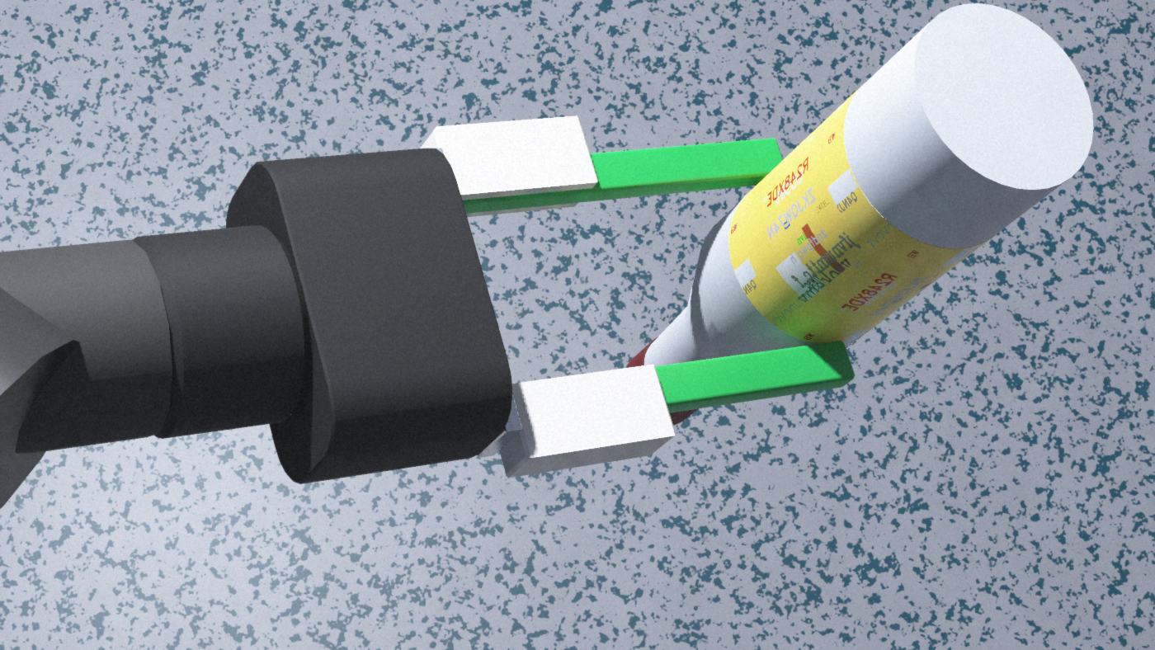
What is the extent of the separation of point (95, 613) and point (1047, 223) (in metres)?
0.952

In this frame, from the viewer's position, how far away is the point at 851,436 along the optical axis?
2078 millimetres

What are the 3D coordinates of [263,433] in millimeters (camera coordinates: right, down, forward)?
(-282, 97, 2030)

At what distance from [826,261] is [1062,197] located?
1.528m

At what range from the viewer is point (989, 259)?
214.0 centimetres

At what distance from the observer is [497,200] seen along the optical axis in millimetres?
698

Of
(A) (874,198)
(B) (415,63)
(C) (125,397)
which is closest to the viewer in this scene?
(C) (125,397)

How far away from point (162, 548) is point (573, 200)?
1348 mm

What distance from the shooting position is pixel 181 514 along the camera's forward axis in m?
2.003

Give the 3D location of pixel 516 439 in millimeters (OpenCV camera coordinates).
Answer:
(-18, 34, 666)

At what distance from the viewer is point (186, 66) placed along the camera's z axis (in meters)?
2.125

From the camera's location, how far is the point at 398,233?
0.653 meters

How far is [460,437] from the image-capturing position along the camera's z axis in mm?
653

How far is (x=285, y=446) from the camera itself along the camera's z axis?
66.0 cm

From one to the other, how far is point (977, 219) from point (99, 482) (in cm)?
146.6

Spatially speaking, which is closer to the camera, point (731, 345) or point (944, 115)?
point (944, 115)

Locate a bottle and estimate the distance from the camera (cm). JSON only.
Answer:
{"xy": [888, 191], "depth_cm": 65.6}

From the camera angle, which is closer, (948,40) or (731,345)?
(948,40)
